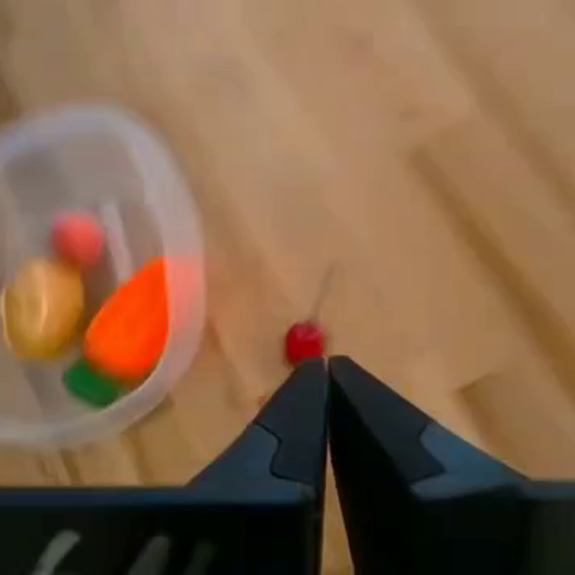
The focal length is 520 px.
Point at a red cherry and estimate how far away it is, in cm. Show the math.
Position in the image: (305, 336)
Endpoints: (285, 343), (325, 343)
Span in the image = 325 - 285 = 40 px
Real span: about 2.0 cm
Depth = focal length * real span / span in the image = 520 * 2.0 / 40 = 26.0 cm
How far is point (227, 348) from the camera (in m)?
0.289
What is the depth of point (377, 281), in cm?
26.5
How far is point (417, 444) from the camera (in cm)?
6.8
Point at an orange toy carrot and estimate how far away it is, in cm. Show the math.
Position in the image: (128, 329)
Endpoints: (103, 371), (165, 278)
Span in the image = sqrt((165 - 103)^2 + (371 - 278)^2) = 112 px
Real span: about 5.6 cm
Depth = focal length * real span / span in the image = 520 * 5.6 / 112 = 26.0 cm
